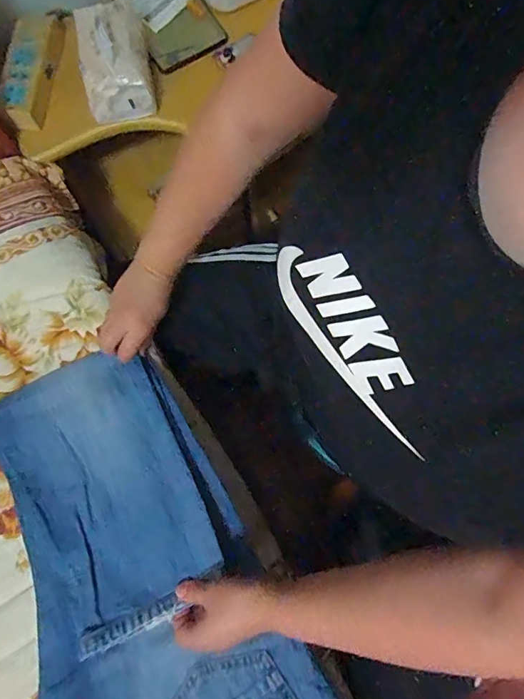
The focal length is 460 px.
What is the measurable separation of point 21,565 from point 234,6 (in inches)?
31.80

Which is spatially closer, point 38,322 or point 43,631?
point 43,631

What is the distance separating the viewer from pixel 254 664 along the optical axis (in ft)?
1.581

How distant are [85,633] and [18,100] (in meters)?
0.664

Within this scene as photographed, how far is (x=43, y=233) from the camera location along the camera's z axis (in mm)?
575

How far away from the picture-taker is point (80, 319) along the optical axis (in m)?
0.557

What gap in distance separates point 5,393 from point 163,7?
0.619m

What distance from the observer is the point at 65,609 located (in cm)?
47.1

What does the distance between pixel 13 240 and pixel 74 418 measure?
0.782 feet

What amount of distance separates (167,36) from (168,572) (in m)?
0.739

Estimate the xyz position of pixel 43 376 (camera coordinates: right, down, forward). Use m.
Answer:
(-0.262, 0.032, 0.541)

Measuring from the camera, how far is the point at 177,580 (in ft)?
1.577

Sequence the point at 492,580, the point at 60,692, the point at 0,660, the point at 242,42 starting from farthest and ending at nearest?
the point at 242,42
the point at 0,660
the point at 60,692
the point at 492,580

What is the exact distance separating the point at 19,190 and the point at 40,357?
0.235m

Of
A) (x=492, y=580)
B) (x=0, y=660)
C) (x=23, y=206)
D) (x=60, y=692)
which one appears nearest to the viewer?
(x=492, y=580)

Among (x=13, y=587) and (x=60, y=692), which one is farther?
(x=13, y=587)

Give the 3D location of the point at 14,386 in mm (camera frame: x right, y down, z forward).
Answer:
(-293, 43, 536)

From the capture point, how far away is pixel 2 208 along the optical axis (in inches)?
22.93

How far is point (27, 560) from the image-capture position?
1.667 ft

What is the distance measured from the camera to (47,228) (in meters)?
0.578

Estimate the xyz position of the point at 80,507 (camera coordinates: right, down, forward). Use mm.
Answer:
(-203, 176, 510)

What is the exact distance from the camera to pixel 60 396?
0.525 m

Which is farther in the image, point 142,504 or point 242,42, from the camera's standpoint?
point 242,42
